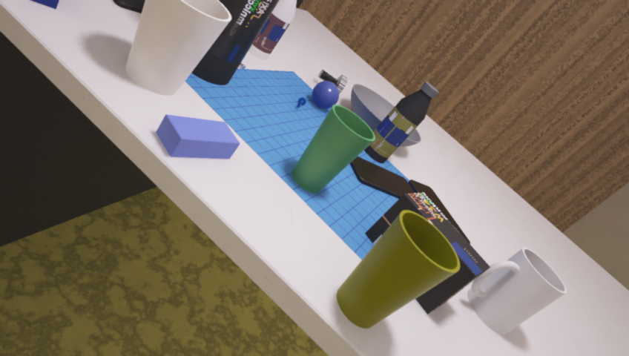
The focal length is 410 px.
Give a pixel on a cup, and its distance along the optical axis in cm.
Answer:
(397,270), 35.3 cm

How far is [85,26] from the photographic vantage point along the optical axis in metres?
0.490

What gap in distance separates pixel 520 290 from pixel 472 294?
0.219 ft

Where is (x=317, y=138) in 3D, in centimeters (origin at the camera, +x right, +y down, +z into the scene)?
(0.3, -4.8, 49.7)

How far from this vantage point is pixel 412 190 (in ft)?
2.423

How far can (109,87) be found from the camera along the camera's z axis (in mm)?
431

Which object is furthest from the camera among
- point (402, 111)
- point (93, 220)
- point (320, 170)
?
point (93, 220)

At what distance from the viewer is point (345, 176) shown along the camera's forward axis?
0.626 metres

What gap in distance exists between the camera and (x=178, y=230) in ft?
5.147

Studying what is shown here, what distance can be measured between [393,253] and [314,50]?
859mm

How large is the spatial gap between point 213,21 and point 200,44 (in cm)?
3.0

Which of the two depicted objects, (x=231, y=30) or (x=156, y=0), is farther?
(x=231, y=30)

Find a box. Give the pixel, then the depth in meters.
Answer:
(196, 138), 0.412 meters

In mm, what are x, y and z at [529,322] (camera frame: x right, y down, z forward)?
(337, 227, 648)

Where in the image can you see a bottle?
(400, 123)

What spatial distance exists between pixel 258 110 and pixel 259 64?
0.188 metres

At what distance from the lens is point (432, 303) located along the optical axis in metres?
0.478

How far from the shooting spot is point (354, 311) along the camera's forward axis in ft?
1.266

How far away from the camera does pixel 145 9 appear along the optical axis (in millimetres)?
433

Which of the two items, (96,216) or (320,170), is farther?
(96,216)
